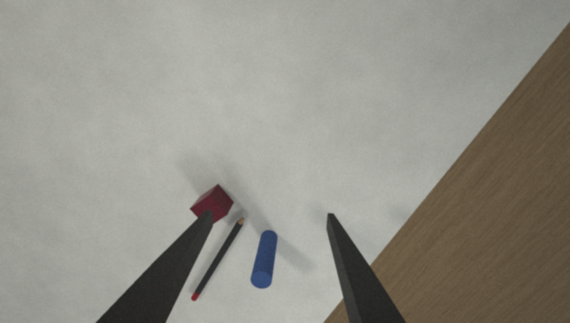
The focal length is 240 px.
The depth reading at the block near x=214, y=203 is 25 cm.
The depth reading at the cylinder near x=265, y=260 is 24 cm.
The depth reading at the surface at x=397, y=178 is 26 cm.
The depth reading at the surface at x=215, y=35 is 23 cm.
